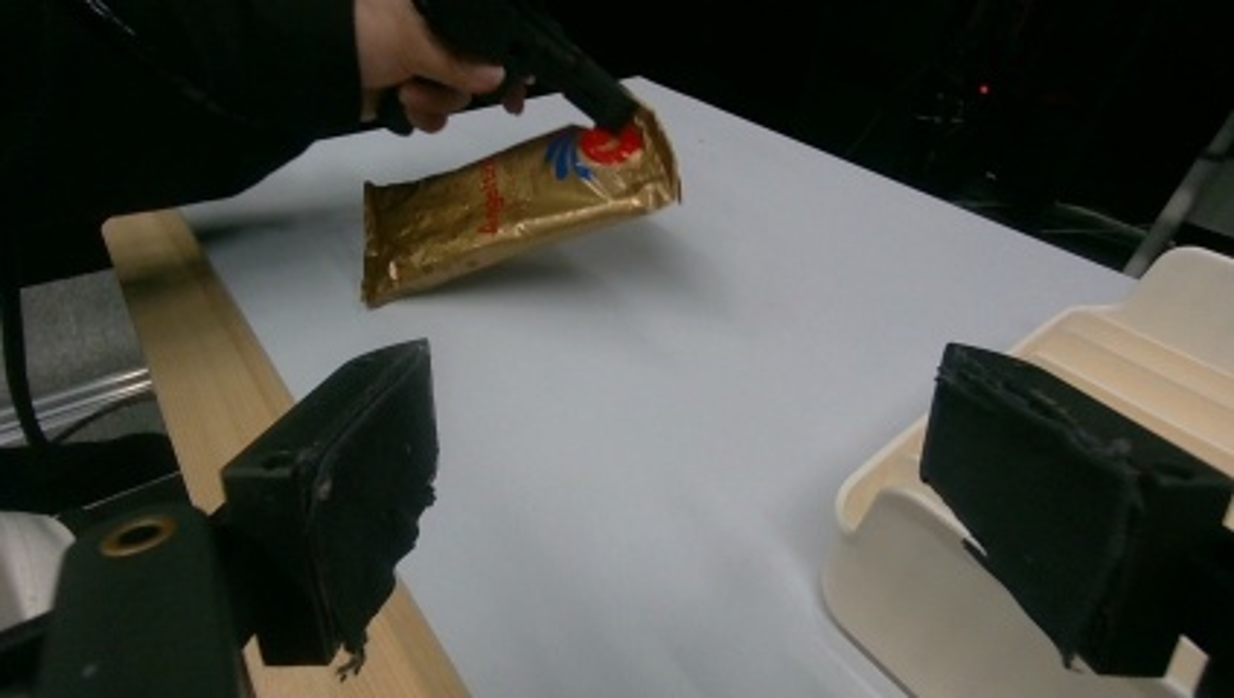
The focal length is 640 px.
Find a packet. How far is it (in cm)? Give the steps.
Position in the image: (580, 178)
Edges: (364, 248), (666, 143)
Apparent size = √((666 − 364)² + (248 − 143)²) = 320 px
Physical size ≈ 19.5 cm
Depth = focal length × physical size / apparent size = 640 × 19.5 / 320 = 39.0 cm
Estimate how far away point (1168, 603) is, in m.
0.063
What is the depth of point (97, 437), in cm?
109.1
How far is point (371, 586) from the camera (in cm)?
7.4
